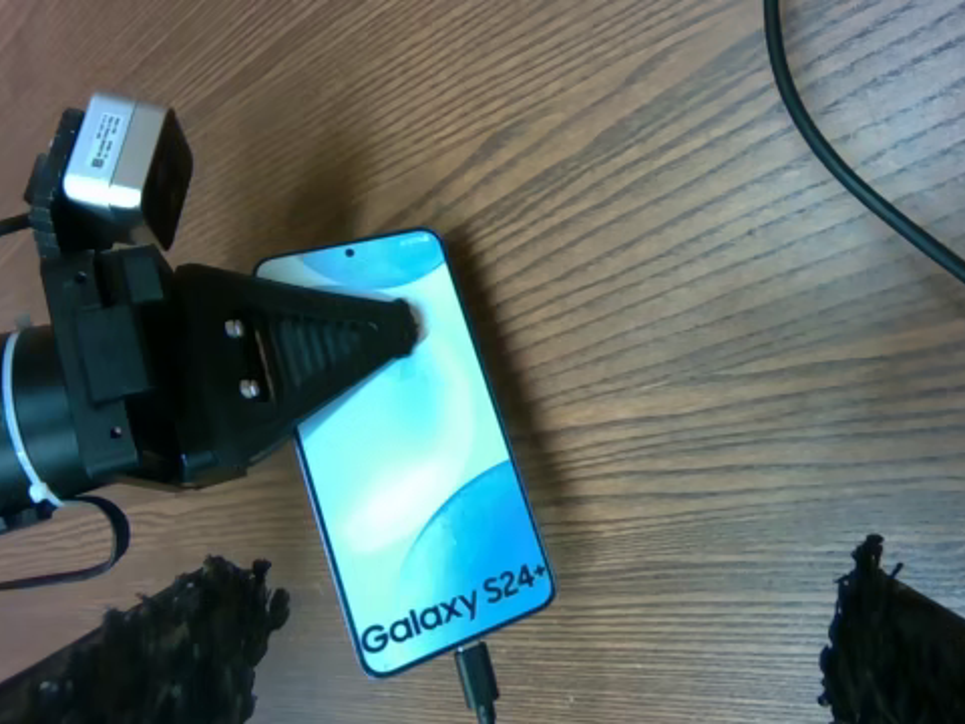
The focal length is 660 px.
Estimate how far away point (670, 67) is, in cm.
23.7
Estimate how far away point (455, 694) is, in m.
0.34
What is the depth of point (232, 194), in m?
0.36
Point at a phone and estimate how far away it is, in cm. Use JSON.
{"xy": [429, 531], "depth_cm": 23.8}
